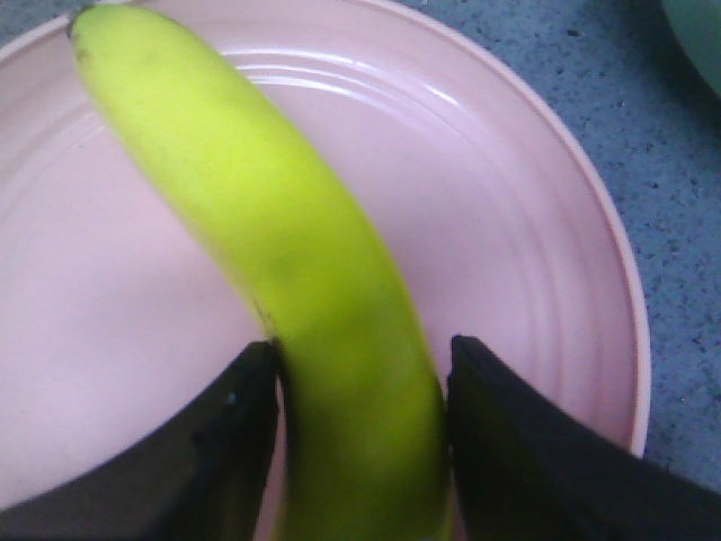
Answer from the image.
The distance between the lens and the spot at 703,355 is 16.7 cm.
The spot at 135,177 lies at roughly 16.7 cm from the camera.
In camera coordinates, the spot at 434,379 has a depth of 11.5 cm.
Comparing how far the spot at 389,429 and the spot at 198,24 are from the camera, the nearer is the spot at 389,429.
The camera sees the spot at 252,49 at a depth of 18.4 cm.
